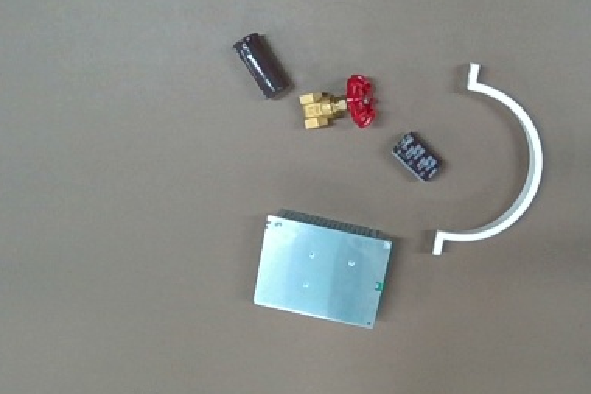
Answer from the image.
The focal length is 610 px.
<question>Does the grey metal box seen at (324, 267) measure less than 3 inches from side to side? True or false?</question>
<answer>false</answer>
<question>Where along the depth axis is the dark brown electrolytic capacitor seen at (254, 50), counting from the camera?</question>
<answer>23.6 inches</answer>
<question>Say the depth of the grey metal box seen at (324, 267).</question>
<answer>24.6 inches</answer>
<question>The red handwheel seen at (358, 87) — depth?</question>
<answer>23.0 inches</answer>
